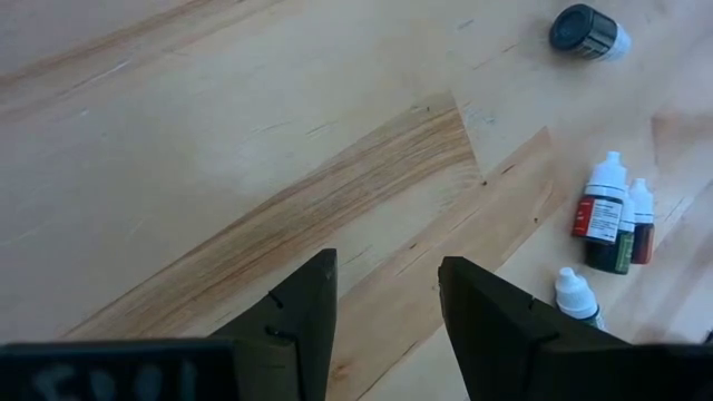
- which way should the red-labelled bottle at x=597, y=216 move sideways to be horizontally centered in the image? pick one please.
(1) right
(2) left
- 2
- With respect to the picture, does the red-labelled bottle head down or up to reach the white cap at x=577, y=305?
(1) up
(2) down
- 2
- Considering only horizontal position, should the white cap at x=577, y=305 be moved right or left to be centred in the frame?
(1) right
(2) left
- 2
